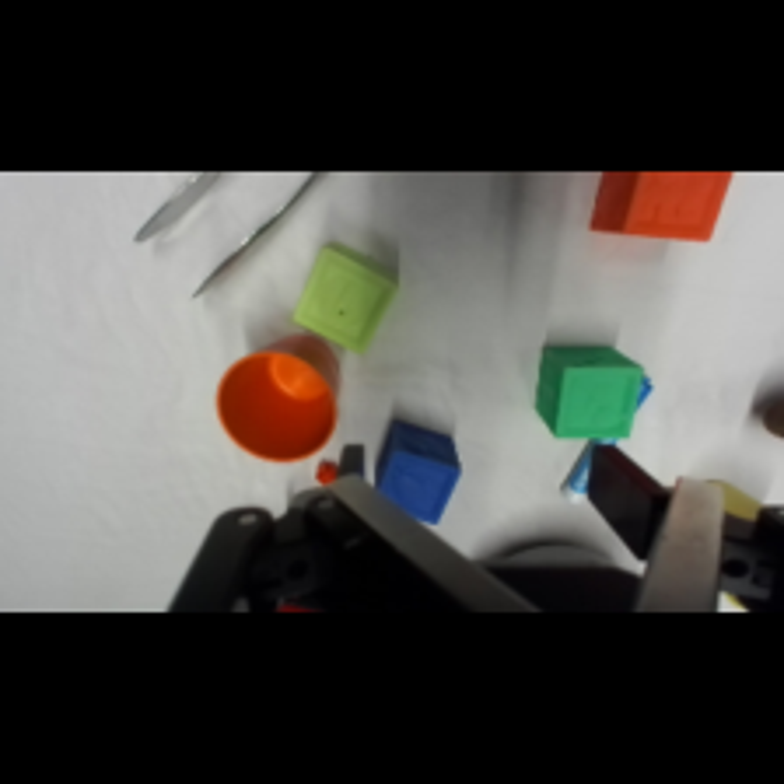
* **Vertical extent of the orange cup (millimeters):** 79
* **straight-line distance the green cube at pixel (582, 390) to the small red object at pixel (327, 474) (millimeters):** 216
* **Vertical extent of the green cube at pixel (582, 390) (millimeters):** 50
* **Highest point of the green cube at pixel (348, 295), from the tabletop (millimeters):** 49
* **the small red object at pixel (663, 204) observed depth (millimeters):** 253
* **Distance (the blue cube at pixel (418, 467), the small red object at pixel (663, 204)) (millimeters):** 232
